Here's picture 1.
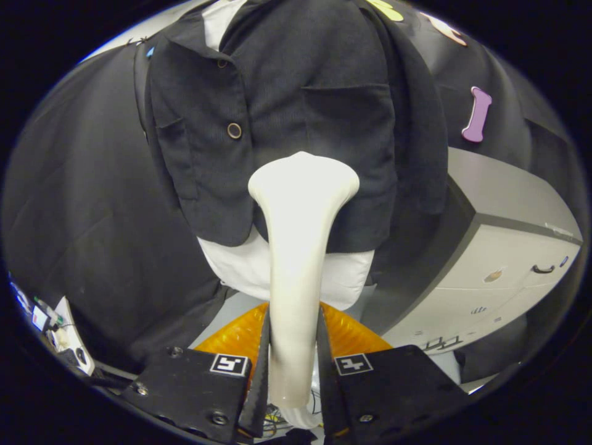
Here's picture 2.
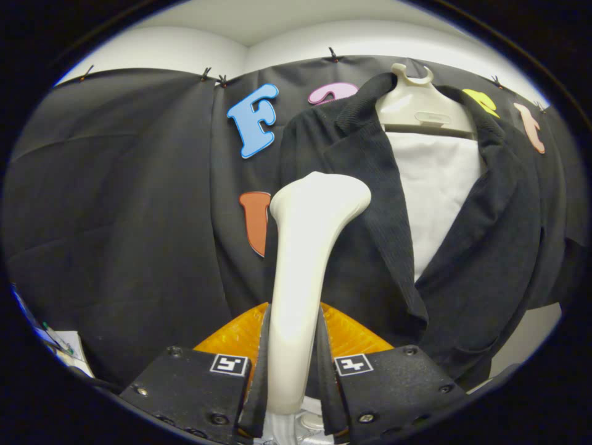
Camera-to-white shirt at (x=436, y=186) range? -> 171 mm
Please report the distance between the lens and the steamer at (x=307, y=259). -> 124 mm
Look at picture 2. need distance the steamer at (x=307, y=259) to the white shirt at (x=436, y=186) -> 168 mm
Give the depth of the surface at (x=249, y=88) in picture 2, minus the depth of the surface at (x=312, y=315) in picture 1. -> 586 mm
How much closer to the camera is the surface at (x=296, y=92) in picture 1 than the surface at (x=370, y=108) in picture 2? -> 31 mm
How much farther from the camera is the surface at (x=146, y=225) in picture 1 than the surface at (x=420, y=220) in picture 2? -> 593 mm
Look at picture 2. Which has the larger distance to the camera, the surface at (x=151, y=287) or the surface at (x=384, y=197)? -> the surface at (x=151, y=287)
